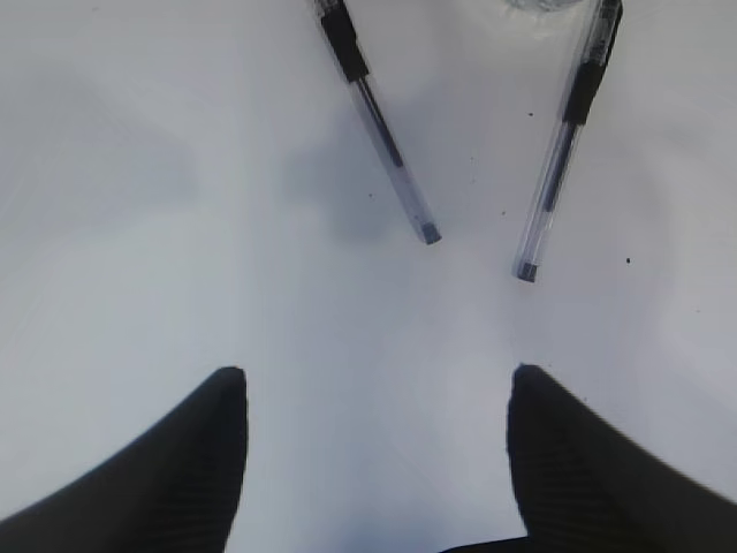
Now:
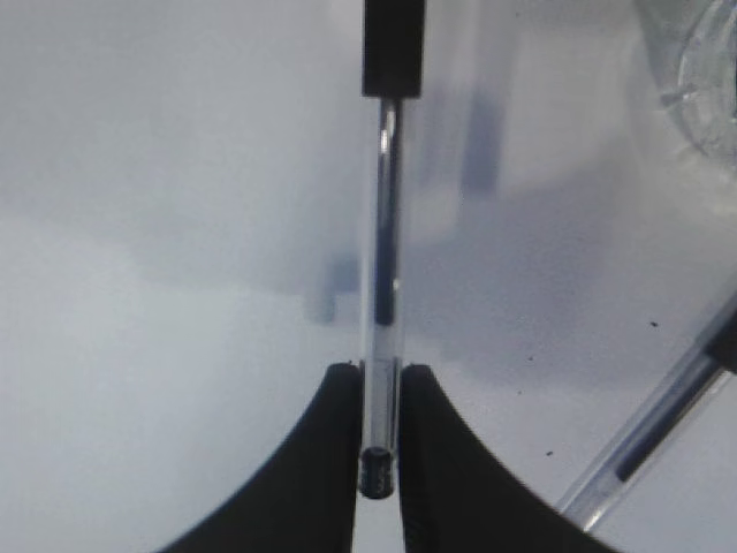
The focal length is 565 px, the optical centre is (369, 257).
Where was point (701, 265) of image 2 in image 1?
[542, 71]
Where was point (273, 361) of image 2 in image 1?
[327, 210]
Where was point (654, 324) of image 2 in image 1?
[530, 114]
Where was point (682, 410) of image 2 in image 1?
[565, 159]
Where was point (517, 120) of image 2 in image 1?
[413, 19]
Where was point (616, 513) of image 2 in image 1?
[554, 235]
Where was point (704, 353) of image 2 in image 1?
[563, 121]
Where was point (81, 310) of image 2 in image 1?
[203, 216]
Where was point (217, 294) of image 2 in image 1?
[280, 179]
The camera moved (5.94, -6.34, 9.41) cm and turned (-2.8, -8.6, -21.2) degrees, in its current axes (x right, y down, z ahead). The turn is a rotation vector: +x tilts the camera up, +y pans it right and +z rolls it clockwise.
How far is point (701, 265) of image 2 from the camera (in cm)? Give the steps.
Match in image 1: (542, 71)
Lens distortion: small
With the camera's turn undone = (542, 71) rotated by (2.8, 8.6, 21.2) degrees = (709, 125)
Shift in y = 125 - 265 = -140 px
Pixels from centre = 125 - 257 = -132 px
Depth = (focal length · move down - pixels from centre · move ahead) / shift = (565 · (-6.34) - (-132) · 9.41) / (-140) = (-3582.1 - (-1242.12)) / (-140) = -2339.98 / (-140) = 16.7 cm
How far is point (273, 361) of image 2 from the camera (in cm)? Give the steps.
Match in image 1: (327, 210)
Lens distortion: small
With the camera's turn undone = (327, 210) rotated by (2.8, 8.6, 21.2) degrees = (435, 186)
Shift in y = 186 - 361 = -175 px
Pixels from centre = 186 - 257 = -71 px
Depth = (focal length · move down - pixels from centre · move ahead) / shift = (565 · (-6.34) - (-71) · 9.41) / (-175) = (-3582.1 - (-668.11)) / (-175) = -2913.99 / (-175) = 16.7 cm
